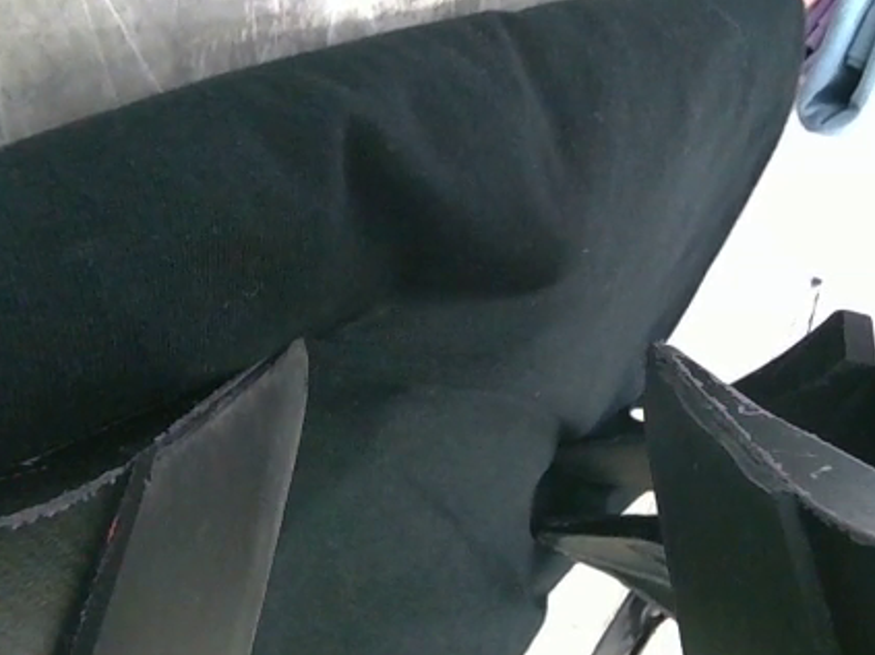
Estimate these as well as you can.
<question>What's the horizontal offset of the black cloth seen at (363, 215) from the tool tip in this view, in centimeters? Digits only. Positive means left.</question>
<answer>1.9</answer>
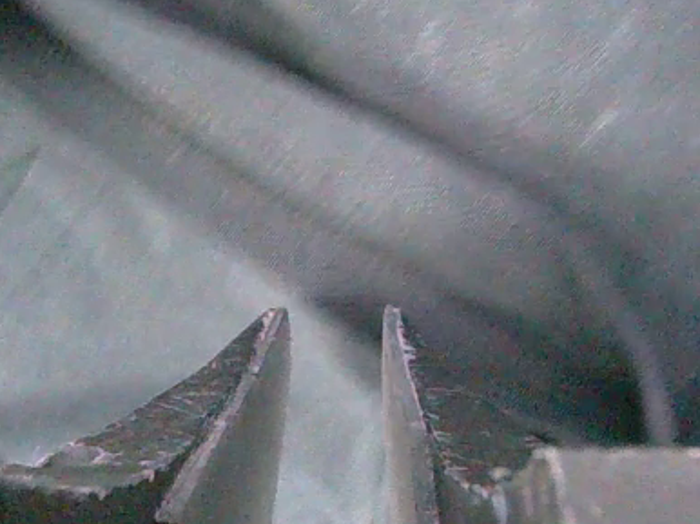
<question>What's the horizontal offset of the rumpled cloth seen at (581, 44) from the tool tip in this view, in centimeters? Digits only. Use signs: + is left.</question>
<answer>-4.7</answer>
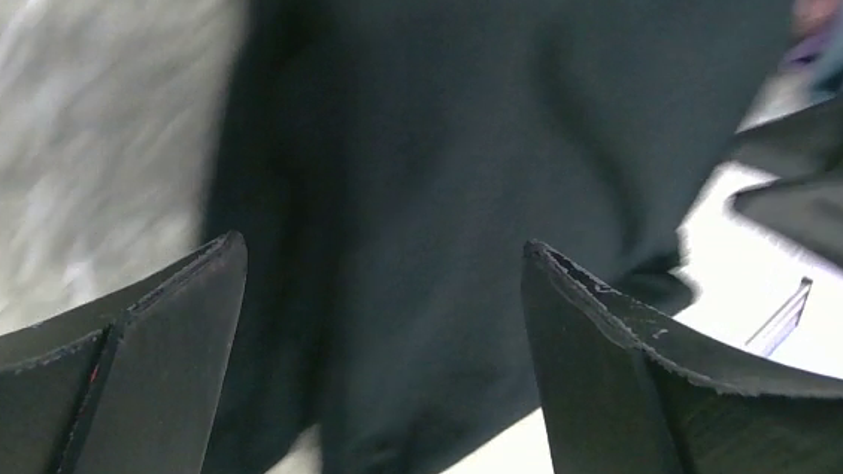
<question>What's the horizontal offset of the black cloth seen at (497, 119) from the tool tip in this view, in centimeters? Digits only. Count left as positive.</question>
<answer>-3.6</answer>
